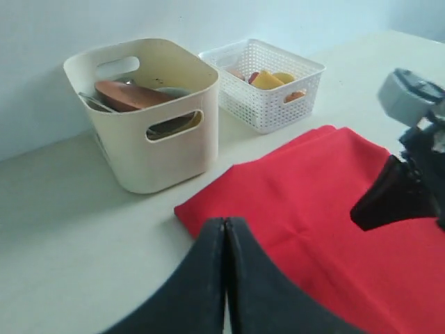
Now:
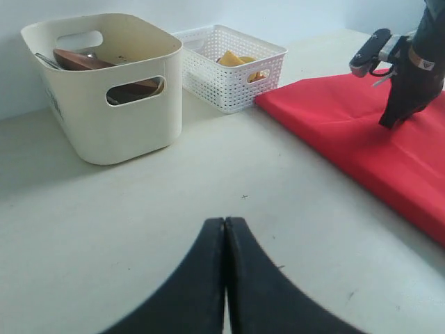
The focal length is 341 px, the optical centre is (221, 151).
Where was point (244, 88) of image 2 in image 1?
[280, 108]
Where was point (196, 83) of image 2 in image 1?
[231, 102]
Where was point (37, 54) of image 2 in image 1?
[80, 93]
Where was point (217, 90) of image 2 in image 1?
[252, 111]
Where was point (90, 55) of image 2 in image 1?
[128, 82]
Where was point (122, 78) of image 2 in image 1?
[161, 116]
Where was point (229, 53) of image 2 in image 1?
[264, 72]
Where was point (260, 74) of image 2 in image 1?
[296, 94]
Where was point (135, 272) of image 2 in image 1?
hidden
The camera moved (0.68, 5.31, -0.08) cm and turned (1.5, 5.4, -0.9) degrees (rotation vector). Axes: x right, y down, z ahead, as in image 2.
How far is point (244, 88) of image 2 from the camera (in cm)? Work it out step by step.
Same point in image 1: (280, 108)
Lens distortion: small
With the camera's turn undone = (280, 108) rotated by (-1.5, -5.4, 0.9) degrees = (248, 118)
Disparity in y = 118 - 88 = 30 px
Pixels from centre = 118 - 151 = -33 px
Depth = (focal length * move down - pixels from centre * move ahead) / disparity = (341 * 5.31 - (-33) * (-0.08)) / 30 = (1810.71 - 2.64) / 30 = 1808.07 / 30 = 60.3 cm
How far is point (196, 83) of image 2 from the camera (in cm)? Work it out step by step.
Same point in image 1: (231, 102)
Lens distortion: small
With the camera's turn undone = (231, 102) rotated by (-1.5, -5.4, 0.9) degrees = (200, 111)
Disparity in y = 111 - 83 = 28 px
Pixels from centre = 111 - 151 = -40 px
Depth = (focal length * move down - pixels from centre * move ahead) / disparity = (341 * 5.31 - (-40) * (-0.08)) / 28 = (1810.71 - 3.2) / 28 = 1807.51 / 28 = 64.6 cm
